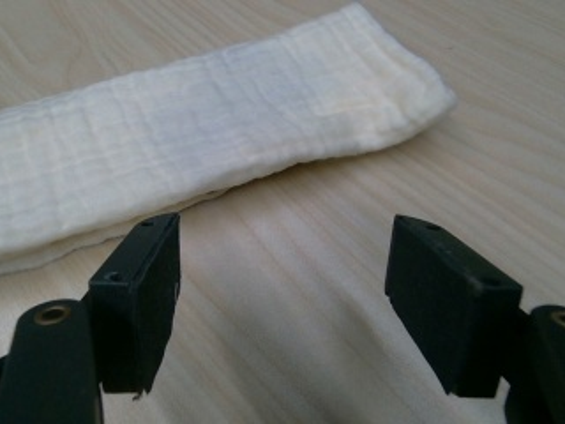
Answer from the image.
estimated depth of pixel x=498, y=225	14 cm
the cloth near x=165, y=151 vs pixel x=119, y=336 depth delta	8 cm
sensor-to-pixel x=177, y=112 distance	15 cm
